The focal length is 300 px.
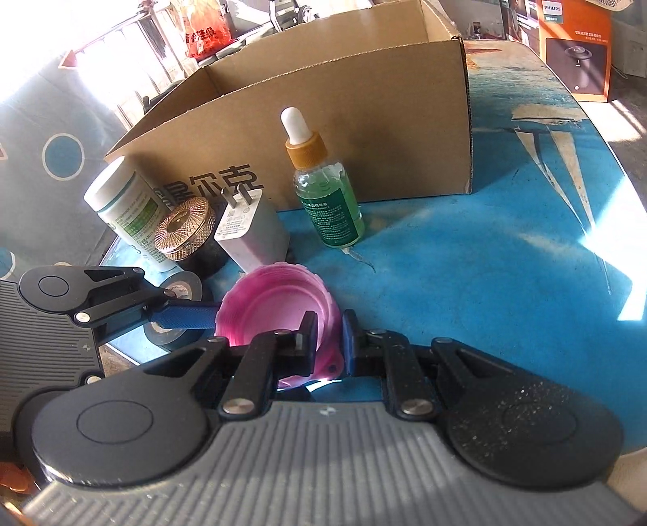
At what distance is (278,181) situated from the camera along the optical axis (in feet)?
0.743

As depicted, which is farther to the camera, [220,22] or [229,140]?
[220,22]

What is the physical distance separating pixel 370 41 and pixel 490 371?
0.367m

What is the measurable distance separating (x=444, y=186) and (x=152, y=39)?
2.024 metres

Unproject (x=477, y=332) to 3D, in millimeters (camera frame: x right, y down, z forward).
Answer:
(79, 46, 144)

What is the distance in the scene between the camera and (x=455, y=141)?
16.9 cm

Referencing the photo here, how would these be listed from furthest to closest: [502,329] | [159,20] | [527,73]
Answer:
[159,20] → [527,73] → [502,329]

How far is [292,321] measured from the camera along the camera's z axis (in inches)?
6.41

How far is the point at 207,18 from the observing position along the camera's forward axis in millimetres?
1063

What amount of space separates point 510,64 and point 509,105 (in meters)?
0.150

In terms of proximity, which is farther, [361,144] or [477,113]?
[477,113]

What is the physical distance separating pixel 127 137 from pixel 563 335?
0.398 metres

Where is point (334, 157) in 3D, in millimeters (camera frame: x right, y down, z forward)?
(3, -59, 199)

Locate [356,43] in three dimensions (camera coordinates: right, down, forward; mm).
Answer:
(34, -246, 310)

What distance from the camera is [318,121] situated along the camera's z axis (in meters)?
0.177

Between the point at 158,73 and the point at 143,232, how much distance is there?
1.820 m

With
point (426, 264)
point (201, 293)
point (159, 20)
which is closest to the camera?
point (426, 264)

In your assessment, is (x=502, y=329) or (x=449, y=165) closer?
(x=502, y=329)

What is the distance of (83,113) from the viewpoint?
3.177 feet

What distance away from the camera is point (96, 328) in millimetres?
106

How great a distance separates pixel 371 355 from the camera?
0.093 meters

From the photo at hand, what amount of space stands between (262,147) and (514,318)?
0.192 metres

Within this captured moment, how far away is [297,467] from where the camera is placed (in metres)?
0.040
